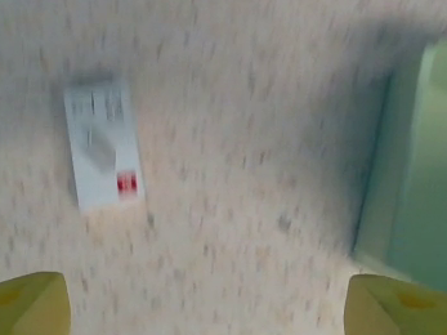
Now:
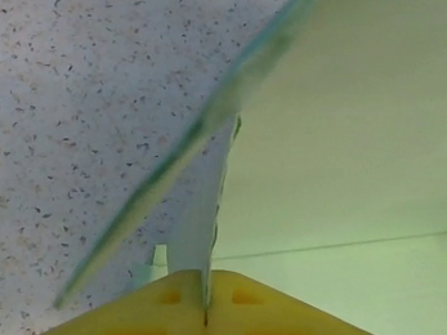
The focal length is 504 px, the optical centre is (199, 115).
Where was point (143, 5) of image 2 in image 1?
out of view
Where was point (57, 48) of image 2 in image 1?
out of view
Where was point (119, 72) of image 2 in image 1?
out of view
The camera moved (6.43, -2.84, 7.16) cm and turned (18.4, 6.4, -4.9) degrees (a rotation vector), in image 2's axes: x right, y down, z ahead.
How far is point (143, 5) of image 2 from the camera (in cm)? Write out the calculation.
Match in image 1: out of view, so can't triangulate
Estimated depth ≈ 27.1 cm
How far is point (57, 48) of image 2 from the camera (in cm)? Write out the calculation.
Match in image 1: out of view, so can't triangulate
Estimated depth ≈ 24.6 cm
